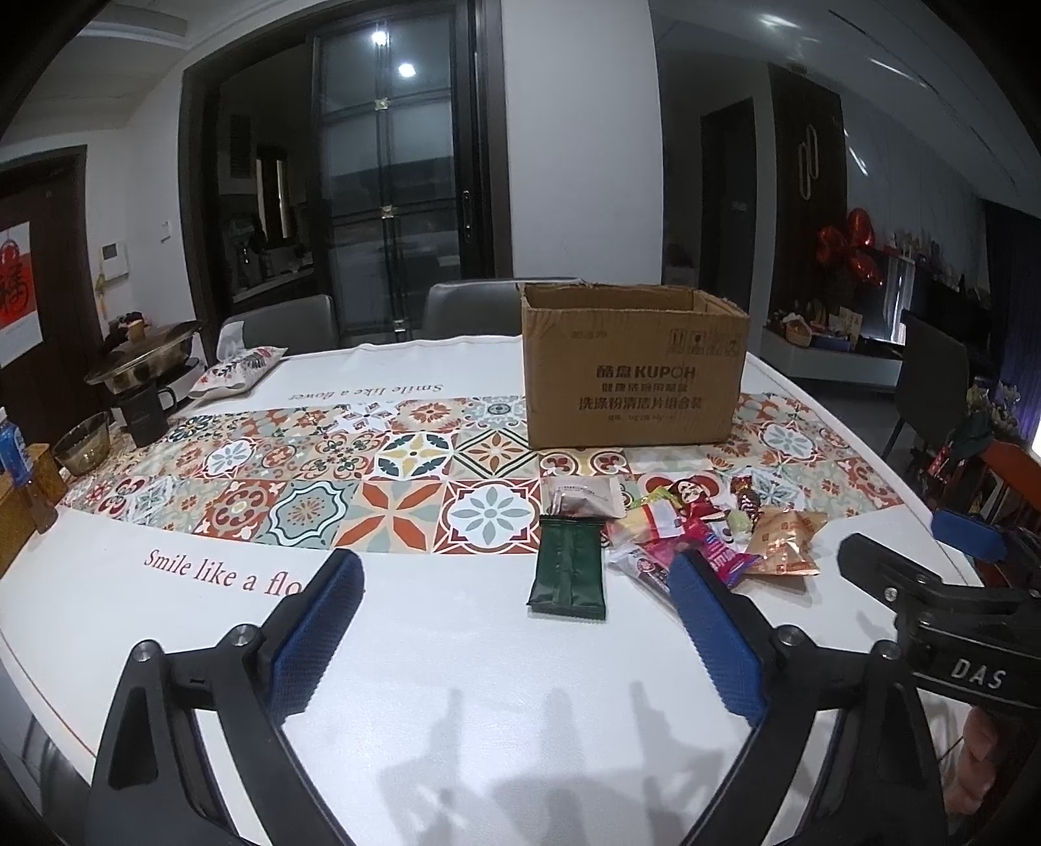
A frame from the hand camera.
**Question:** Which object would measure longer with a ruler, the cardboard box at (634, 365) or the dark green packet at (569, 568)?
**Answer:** The cardboard box.

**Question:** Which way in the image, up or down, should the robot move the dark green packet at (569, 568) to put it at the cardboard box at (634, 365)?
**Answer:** Up.

